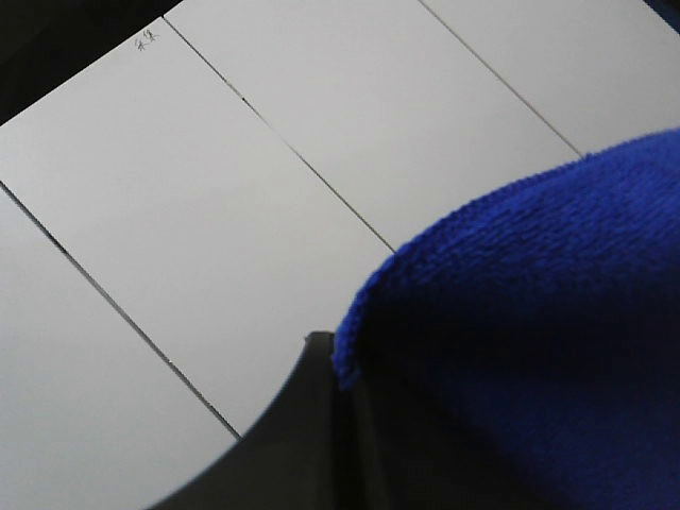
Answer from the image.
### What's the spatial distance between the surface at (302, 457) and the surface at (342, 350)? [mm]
39

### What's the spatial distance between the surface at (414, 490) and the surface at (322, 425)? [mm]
21

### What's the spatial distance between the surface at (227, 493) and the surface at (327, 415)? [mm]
24

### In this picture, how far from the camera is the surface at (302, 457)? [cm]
7.0

